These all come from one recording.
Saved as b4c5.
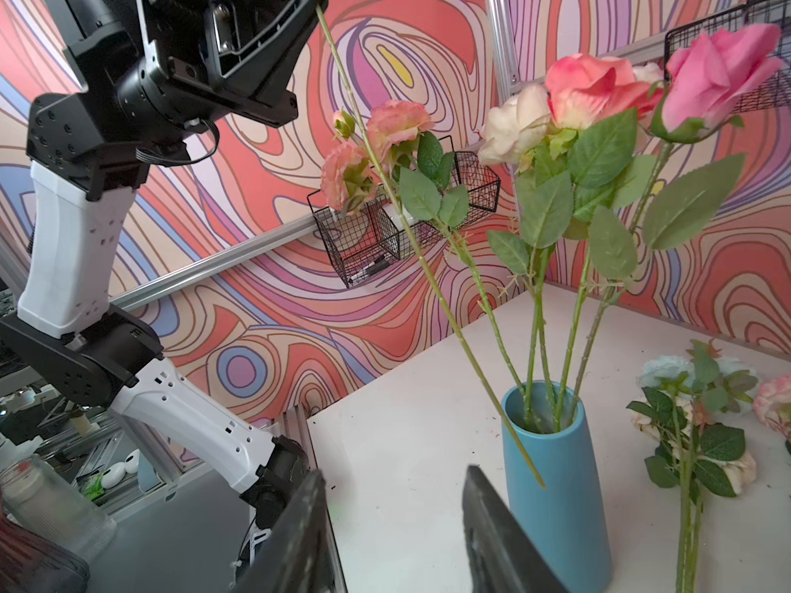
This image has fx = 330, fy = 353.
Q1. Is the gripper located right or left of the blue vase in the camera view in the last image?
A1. left

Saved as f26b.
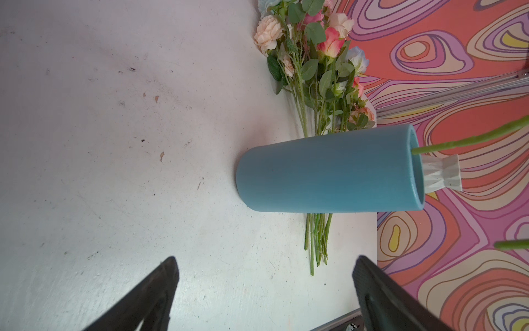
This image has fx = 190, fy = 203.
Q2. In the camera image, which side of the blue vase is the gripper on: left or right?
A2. left

